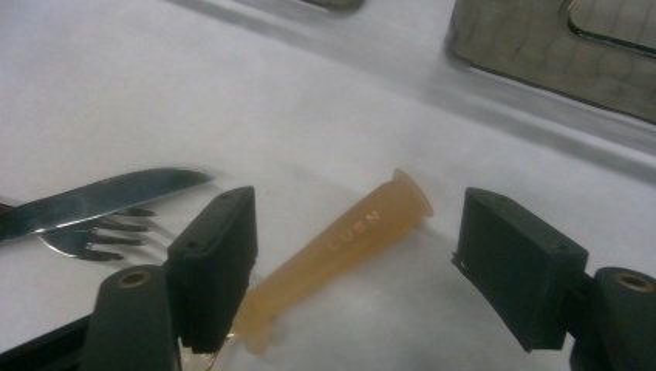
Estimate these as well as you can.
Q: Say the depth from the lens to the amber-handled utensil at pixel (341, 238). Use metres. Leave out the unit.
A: 0.115
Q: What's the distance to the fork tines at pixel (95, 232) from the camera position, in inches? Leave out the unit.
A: 5.4
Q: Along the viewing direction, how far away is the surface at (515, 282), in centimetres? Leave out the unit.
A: 7.5
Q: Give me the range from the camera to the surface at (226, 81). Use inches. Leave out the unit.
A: 6.2
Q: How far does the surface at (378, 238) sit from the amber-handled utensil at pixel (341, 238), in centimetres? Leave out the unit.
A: 1.3
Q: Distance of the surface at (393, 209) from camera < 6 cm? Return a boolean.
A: false
